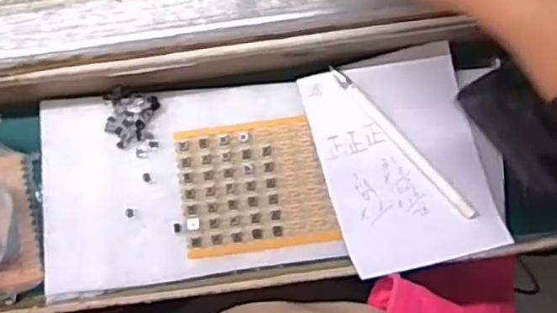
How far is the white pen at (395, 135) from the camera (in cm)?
43.1
